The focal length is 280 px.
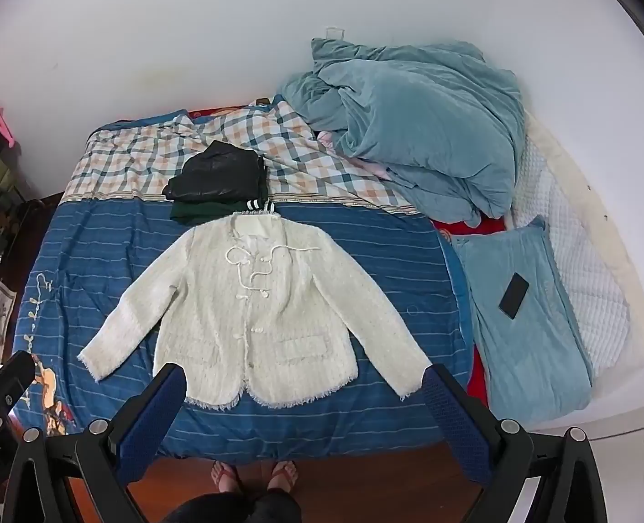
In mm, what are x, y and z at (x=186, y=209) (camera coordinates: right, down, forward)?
(-395, -161, 755)

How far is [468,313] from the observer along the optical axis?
2.341 feet

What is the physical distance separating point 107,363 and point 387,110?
1.020 m

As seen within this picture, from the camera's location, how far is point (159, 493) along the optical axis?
65.7 centimetres

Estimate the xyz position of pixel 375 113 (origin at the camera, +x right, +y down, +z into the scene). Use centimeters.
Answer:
(16.2, -43.4, 73.6)

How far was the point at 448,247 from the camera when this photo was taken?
2.818 feet

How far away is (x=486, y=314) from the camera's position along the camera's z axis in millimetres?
701

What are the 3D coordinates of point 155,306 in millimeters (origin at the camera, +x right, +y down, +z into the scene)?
(-418, 108, 614)

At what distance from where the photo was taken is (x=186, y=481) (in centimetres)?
71.6

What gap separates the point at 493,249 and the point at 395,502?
1014 mm

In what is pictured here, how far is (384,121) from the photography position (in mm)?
734

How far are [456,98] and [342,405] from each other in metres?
0.925

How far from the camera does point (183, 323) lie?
61.5 centimetres

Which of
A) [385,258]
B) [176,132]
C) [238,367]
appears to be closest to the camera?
[238,367]

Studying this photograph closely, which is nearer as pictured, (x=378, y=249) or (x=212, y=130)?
(x=378, y=249)

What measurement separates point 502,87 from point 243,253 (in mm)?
1069

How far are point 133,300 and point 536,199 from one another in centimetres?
130.6

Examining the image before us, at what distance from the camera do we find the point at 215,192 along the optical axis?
753 mm

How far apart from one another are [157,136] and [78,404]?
1.071 m

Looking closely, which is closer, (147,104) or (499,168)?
(499,168)

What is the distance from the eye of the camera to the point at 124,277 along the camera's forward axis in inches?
25.96

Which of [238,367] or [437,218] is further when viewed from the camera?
[437,218]

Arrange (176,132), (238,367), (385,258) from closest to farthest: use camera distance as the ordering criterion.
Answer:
(238,367), (385,258), (176,132)
